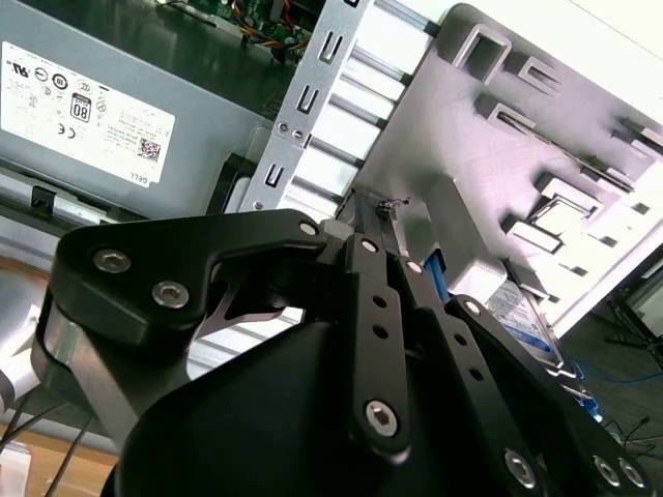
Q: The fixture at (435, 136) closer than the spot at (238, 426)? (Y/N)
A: N
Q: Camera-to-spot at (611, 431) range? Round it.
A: 70 in
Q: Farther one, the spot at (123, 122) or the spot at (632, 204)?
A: the spot at (632, 204)
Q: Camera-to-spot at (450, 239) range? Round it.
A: 11 in
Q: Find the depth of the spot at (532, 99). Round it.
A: 13 in
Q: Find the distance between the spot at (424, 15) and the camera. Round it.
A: 12 in
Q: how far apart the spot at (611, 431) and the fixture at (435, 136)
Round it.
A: 80 in
